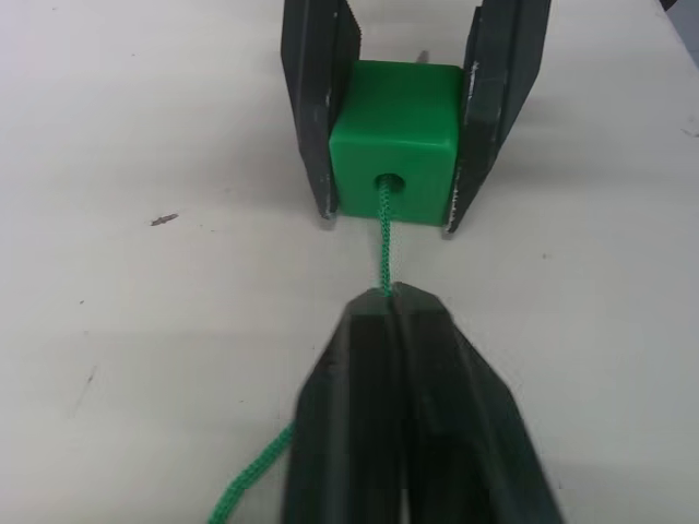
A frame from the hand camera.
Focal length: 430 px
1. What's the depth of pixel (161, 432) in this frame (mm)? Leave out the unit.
99
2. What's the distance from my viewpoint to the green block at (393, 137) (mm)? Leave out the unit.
98
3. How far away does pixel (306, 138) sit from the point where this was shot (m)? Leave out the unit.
0.109
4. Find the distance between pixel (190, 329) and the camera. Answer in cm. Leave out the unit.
11.2
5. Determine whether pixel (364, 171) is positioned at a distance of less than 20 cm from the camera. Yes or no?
Yes.
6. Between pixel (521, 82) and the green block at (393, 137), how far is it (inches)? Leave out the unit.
1.2
